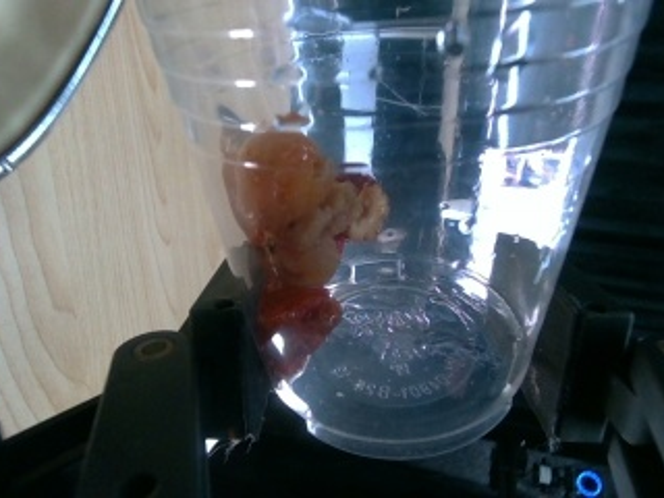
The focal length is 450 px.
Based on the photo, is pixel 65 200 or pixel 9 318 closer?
pixel 9 318

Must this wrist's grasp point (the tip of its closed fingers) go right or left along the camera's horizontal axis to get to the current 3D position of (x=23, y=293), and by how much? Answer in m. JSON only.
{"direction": "left", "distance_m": 0.180}

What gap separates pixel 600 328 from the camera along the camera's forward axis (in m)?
0.070

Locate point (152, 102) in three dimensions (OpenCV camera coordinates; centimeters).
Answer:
(-12.8, -10.4, 32.3)

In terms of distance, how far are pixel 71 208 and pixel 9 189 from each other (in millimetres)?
39

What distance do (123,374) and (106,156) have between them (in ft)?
0.871

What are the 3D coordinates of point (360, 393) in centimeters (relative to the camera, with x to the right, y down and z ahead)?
(0.5, 2.4, 7.6)

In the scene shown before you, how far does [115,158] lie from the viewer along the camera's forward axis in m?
0.297

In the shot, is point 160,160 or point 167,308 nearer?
point 160,160

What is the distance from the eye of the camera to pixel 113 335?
31.8cm

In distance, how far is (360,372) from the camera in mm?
75

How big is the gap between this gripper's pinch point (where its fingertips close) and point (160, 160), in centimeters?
27.8

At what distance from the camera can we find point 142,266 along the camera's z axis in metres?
0.338

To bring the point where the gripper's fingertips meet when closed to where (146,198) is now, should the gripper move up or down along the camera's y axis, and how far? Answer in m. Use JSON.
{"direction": "up", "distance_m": 0.043}

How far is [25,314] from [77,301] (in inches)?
1.38

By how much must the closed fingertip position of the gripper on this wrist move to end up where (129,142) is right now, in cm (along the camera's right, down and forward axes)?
(-14.9, -7.9, 19.6)

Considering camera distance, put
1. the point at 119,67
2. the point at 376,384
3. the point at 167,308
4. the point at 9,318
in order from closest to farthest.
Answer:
the point at 376,384
the point at 9,318
the point at 119,67
the point at 167,308

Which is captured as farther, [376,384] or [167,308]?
[167,308]

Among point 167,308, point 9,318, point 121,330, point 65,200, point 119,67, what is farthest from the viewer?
point 167,308

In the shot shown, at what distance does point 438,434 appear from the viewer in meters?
0.076

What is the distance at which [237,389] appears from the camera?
0.077 m

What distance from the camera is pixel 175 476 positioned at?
1.88 inches

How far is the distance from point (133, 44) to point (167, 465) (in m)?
0.316

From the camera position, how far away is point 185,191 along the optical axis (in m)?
0.377

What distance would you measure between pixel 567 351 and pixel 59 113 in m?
0.122

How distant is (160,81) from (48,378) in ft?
0.692

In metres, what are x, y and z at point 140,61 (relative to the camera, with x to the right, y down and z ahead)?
(-0.129, -0.127, 0.306)
